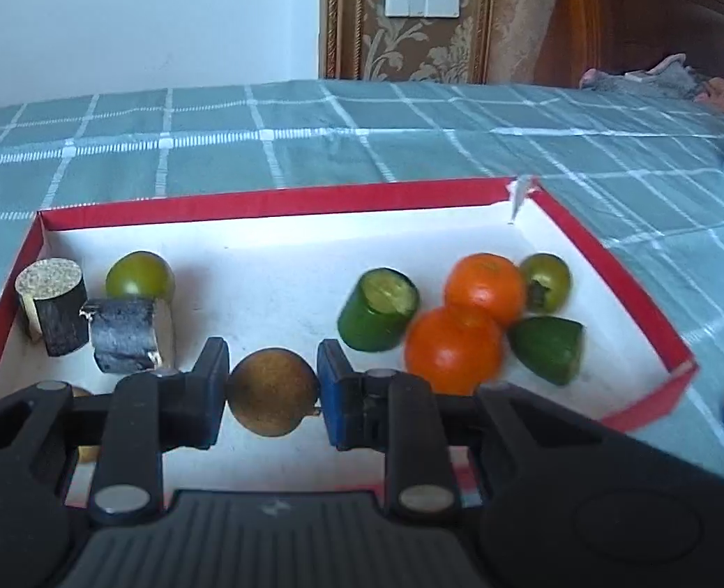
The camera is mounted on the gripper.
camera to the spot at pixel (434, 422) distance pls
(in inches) 3.4 in
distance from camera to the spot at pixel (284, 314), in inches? 10.1 in
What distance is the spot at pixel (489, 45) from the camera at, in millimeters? 952 mm
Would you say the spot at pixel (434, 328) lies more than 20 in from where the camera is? Nope
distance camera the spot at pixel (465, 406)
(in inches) 3.8 in
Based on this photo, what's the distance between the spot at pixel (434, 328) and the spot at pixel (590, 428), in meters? 0.137 m
